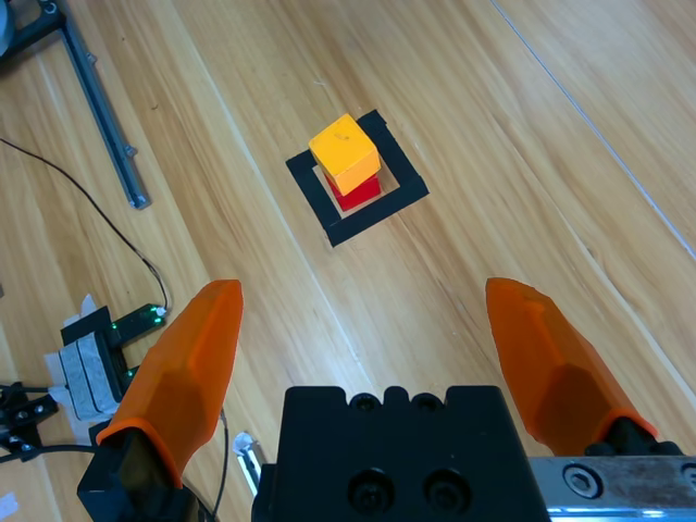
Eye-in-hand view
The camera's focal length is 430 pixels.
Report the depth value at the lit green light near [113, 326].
405mm
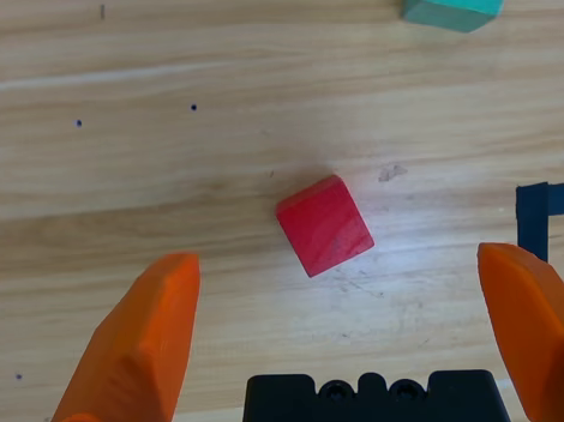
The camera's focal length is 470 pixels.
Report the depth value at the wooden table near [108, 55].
275mm
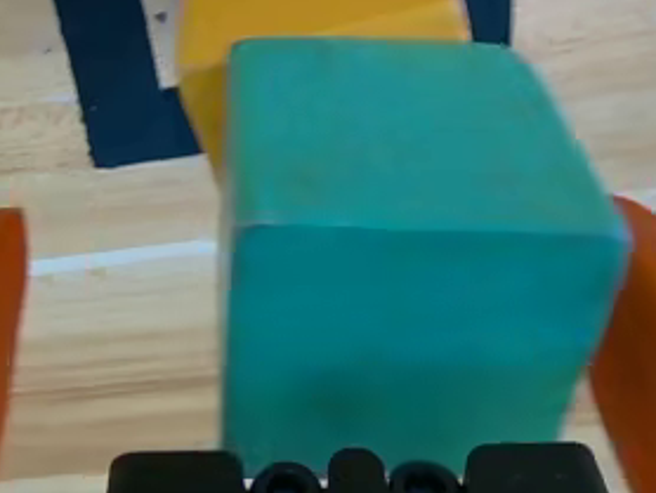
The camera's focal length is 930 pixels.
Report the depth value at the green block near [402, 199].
103mm
